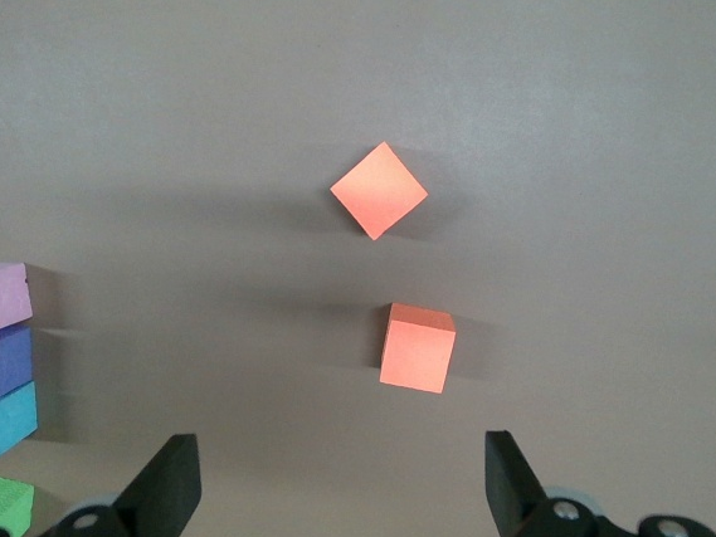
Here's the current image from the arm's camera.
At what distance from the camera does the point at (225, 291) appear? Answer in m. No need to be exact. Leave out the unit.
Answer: 0.51
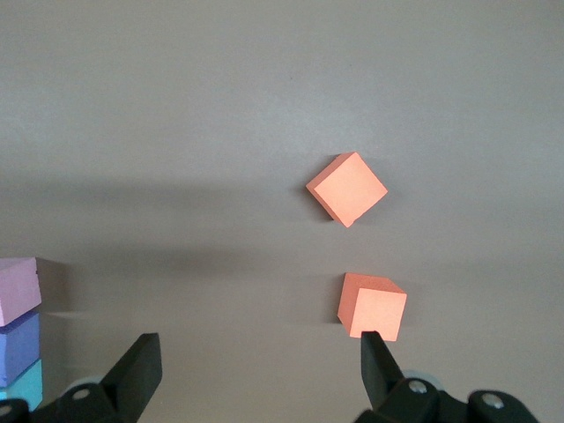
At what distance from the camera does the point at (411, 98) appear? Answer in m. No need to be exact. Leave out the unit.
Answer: 0.43
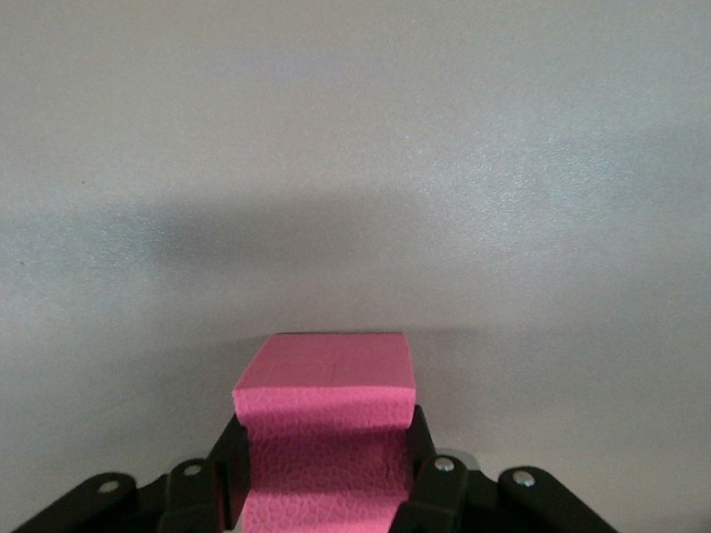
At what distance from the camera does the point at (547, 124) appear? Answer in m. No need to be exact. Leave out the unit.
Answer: 0.18
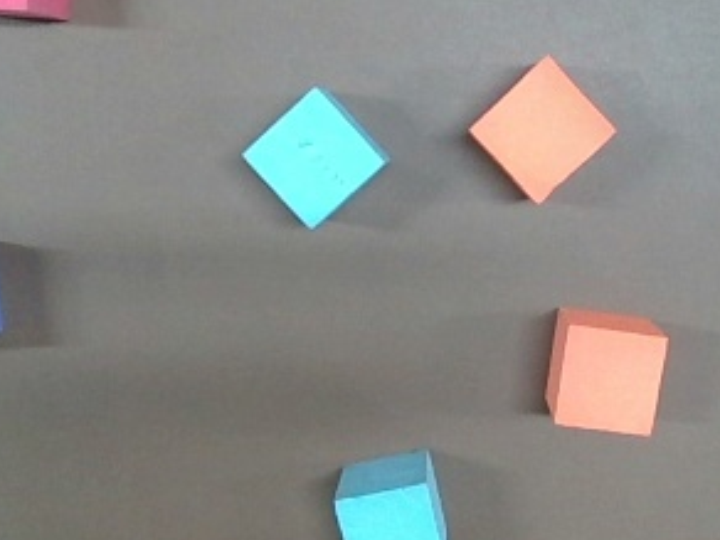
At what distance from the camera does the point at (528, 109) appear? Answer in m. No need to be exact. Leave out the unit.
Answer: 0.54
